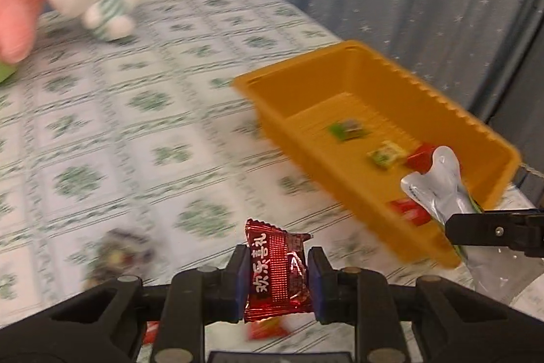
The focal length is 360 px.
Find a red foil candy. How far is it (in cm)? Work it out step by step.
Pixel: (278, 274)
Edge pixels: (278, 315), (279, 228)
Size in pixels = √((279 - 278)² + (315 - 228)²) = 87 px
Physical size ≈ 3.7 cm
Distance = focal length · physical size / size in pixels = 360 · 3.7 / 87 = 15.3 cm
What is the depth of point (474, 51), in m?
1.117
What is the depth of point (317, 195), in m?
0.357
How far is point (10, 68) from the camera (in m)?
0.376
